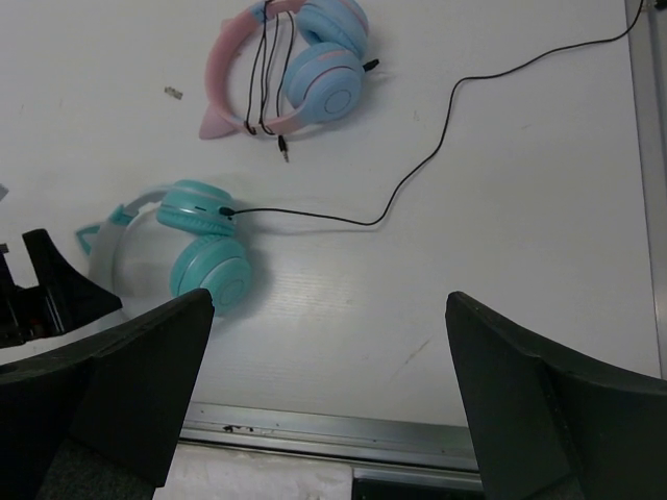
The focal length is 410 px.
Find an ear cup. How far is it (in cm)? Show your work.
Pixel: (212, 265)
Opposite edges: (179, 256), (249, 288)
Span in pixels = √((249 - 179)² + (288 - 256)²) = 77 px
Physical span ≈ 7.8 cm
Distance from the camera = focal length · physical span / span in pixels = 410 · 7.8 / 77 = 41.5 cm
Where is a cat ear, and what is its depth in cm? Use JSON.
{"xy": [216, 127], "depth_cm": 50.3}
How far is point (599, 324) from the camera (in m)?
0.401
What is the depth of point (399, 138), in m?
0.474
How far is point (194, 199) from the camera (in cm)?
42.4
